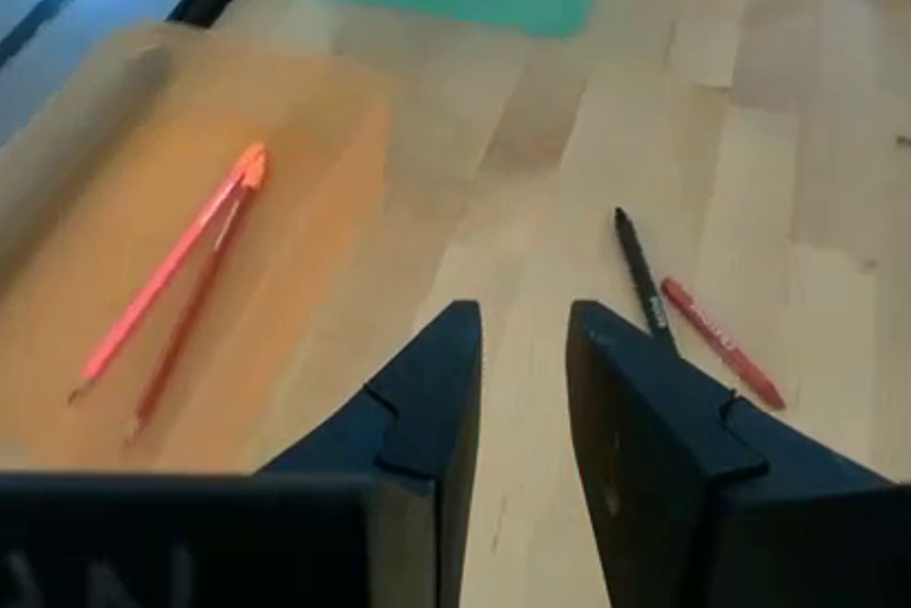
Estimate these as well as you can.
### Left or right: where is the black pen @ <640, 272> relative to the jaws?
right

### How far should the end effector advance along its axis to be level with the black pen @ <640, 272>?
~0.270 m

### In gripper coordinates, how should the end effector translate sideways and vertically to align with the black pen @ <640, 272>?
right 0.089 m / down 0.112 m

